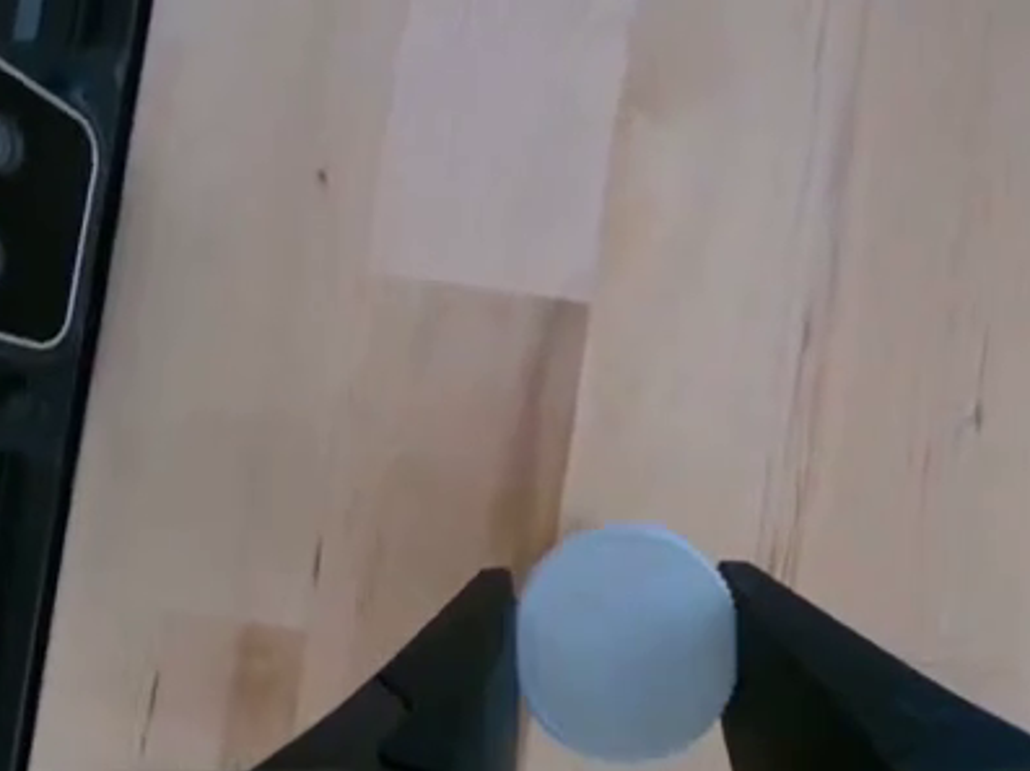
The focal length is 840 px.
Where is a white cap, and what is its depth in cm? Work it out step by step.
Location: (629, 603)
Edge pixels: (626, 525), (626, 761)
Apparent size = 761 − 525 = 236 px
Physical size ≈ 2.6 cm
Depth = focal length × physical size ÷ apparent size = 840 × 2.6 ÷ 236 = 9.3 cm
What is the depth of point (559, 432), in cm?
15.6
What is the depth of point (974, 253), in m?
0.152
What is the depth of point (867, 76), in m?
0.155
